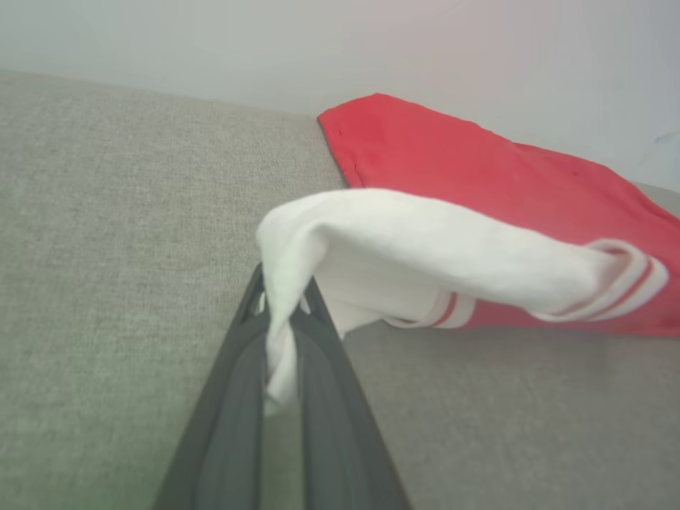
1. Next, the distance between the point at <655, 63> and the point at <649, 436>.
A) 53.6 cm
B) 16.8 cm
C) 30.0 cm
A)
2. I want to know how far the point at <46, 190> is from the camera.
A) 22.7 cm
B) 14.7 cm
B)
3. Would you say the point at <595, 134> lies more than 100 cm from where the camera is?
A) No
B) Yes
A)
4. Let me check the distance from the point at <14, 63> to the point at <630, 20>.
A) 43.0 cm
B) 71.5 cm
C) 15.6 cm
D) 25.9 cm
B)
